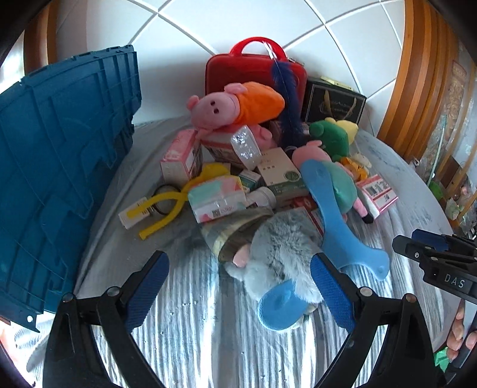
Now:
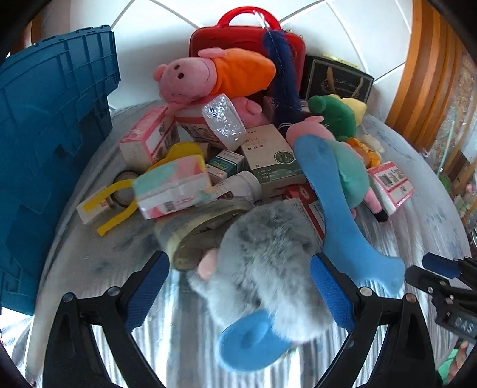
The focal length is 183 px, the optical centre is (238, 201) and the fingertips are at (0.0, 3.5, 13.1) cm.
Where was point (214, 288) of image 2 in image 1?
[249, 271]
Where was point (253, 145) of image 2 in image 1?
[266, 165]
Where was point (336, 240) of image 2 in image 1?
[332, 235]
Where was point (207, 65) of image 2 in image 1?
[233, 100]
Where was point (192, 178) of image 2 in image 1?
[233, 193]
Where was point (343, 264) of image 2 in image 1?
[339, 252]
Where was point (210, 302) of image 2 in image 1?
[246, 282]
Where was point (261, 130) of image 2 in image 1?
[271, 153]
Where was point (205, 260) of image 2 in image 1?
[239, 253]
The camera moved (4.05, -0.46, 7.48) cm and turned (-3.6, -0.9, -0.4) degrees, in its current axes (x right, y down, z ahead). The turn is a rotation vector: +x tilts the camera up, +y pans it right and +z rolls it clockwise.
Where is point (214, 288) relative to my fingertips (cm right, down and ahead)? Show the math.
In image 1: (249, 271)
Lens distortion: too large to triangulate
Depth by eye ≈ 15.1 cm
Right of the camera ≈ -2.2 cm
Down from the camera ≈ 7.8 cm
Offset = (right, down, depth) − fingertips = (-2.2, 7.8, 15.1) − (0.0, 3.5, 13.1) = (-2.2, 4.3, 2.0) cm
If I closed now, would that point be between the fingertips? no
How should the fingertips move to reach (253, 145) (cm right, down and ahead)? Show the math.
In image 1: (266, 165)
Lens distortion: small
Without the rotation = (266, 165) rotated by (3.6, 0.9, 0.4) degrees = (270, 153)
Shift in x = 270 − 253 = 17 px
Pixels from centre = 270 − 238 = 32 px
Depth = (focal length × move right − pixels from centre × move ahead) / shift = (183 × 4.05 − 32 × 7.48) / 17 = (741.15 − 239.36) / 17 = 501.79 / 17 = 29.5 cm
Right of the camera ≈ 2.5 cm
Down from the camera ≈ -9.4 cm
Offset = (right, down, depth) − fingertips = (2.5, -9.4, 29.5) − (0.0, 3.5, 13.1) = (2.5, -12.9, 16.4) cm
If I closed now, would that point be between the fingertips? no
